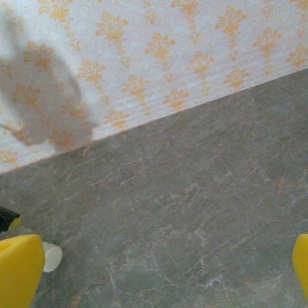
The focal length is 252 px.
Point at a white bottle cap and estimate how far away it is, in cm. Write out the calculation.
Pixel: (51, 256)
Edges: (52, 243), (53, 270)
Apparent size = sqrt((53 - 52)^2 + (270 - 243)^2) = 27 px
Actual size: about 4.3 cm
Depth = focal length * actual size / apparent size = 252 * 4.3 / 27 = 40.1 cm
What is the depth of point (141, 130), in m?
0.58
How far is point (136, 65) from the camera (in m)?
0.50
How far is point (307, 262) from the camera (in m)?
0.09
